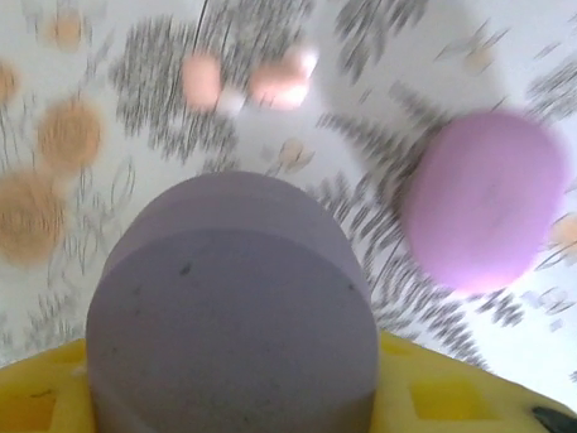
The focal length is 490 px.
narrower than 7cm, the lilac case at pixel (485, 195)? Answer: Yes.
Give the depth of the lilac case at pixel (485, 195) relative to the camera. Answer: ~14.8cm.
